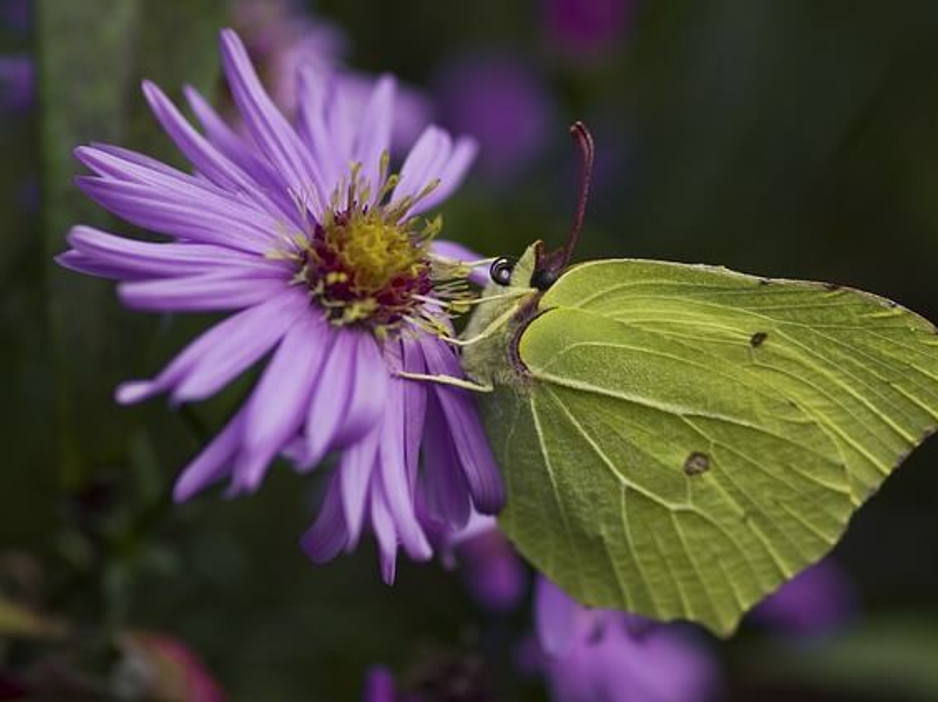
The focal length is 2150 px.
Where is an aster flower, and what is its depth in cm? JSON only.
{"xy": [302, 299], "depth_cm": 13.0}
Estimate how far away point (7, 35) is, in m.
0.174
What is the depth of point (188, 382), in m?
0.117
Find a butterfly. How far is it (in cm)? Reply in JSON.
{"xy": [696, 422], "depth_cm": 14.2}
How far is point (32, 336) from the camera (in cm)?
15.8
